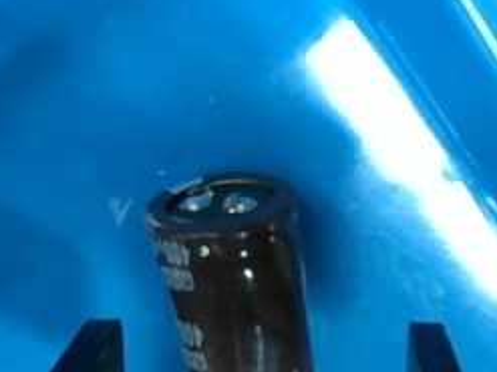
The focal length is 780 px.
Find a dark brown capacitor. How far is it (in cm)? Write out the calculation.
Position in the image: (222, 230)
Opposite edges: (181, 349), (307, 335)
Apparent span = √((307 − 181)² + (349 − 335)²) = 127 px
Actual span ≈ 2.4 cm
Depth = focal length × actual span / apparent span = 780 × 2.4 / 127 = 14.7 cm
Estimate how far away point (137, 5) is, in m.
0.153
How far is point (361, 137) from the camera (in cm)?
16.9
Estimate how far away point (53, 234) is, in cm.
16.1
